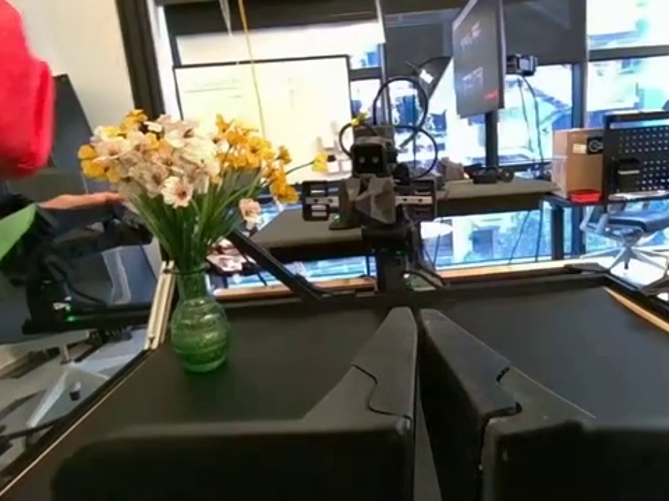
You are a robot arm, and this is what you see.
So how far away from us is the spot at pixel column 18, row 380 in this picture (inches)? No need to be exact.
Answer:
117 inches.
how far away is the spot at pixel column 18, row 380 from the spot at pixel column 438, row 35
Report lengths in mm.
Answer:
3722 millimeters.
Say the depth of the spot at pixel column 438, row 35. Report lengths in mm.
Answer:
3452 millimeters.
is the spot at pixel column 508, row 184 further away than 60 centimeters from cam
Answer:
Yes.
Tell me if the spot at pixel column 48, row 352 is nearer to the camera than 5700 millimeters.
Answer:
Yes.
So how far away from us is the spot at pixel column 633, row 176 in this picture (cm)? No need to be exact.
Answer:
217 centimeters.
